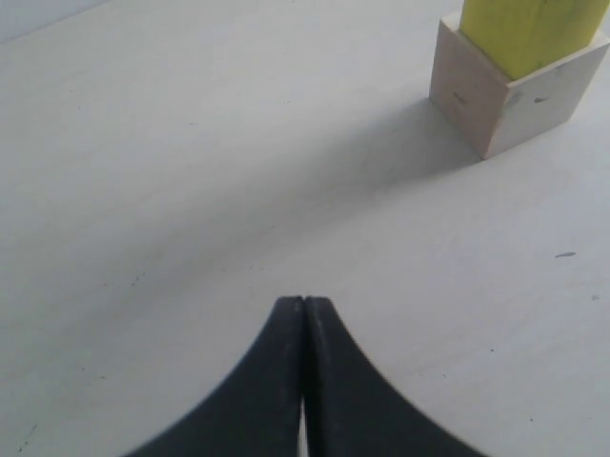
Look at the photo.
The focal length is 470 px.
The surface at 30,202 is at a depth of 16 inches.
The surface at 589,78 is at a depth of 13 inches.
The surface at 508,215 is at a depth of 13 inches.
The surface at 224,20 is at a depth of 19 inches.
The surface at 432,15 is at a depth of 18 inches.
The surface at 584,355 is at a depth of 11 inches.
